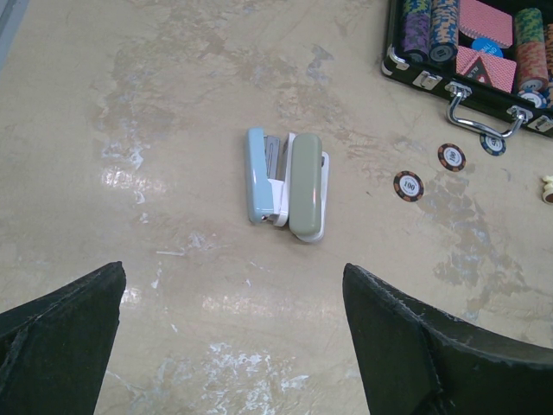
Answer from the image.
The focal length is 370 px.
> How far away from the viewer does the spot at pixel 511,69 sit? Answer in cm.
54.3
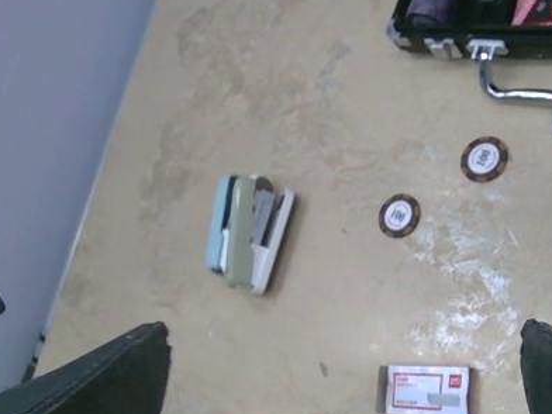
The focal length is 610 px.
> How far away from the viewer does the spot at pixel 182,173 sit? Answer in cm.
73.7
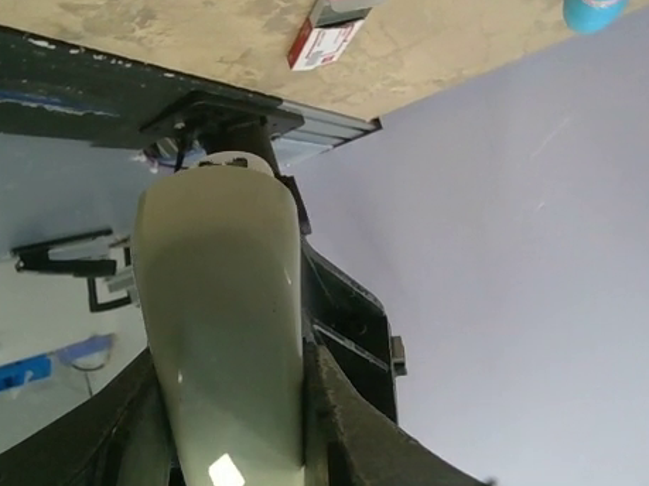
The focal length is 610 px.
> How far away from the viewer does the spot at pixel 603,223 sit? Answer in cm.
72.6
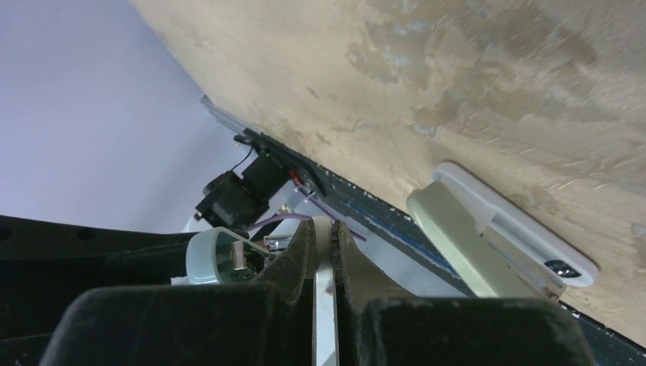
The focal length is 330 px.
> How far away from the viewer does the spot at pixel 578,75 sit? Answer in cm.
10.9
